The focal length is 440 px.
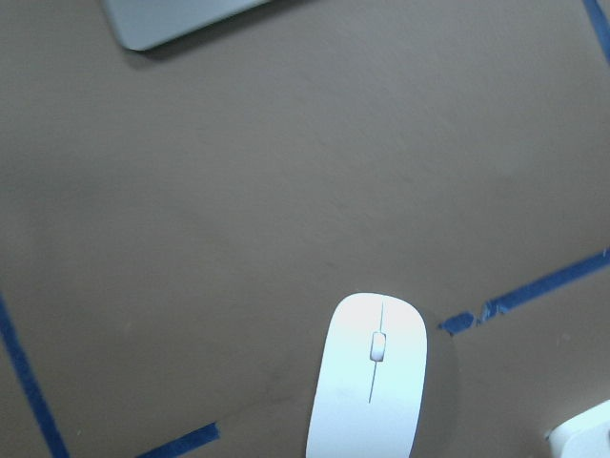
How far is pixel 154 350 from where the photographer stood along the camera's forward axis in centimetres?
26.0

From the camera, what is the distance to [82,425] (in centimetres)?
25.9

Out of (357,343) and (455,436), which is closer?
(357,343)

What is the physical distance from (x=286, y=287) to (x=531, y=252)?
0.15 meters

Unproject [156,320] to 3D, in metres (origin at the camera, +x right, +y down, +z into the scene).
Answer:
(-0.087, 0.052, 0.260)

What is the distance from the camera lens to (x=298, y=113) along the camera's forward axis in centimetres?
26.2

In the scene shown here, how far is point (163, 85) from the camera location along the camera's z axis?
0.26 metres

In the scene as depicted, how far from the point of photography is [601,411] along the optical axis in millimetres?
259

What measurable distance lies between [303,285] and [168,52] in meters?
0.16

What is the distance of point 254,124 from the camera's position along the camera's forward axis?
0.26m

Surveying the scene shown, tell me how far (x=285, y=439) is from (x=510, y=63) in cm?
26.0

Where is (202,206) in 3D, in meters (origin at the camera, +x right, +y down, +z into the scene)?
(-0.061, -0.015, 0.261)

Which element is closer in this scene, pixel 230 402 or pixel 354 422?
pixel 354 422

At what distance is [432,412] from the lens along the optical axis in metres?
0.26

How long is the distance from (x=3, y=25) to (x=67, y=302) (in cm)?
16.8

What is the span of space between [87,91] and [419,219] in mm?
210

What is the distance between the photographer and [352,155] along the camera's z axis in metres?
0.26

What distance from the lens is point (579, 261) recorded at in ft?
0.87

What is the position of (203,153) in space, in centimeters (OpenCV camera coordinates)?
(-6.0, -4.6, 26.1)

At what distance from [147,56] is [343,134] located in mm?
124

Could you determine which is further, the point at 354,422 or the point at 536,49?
the point at 536,49
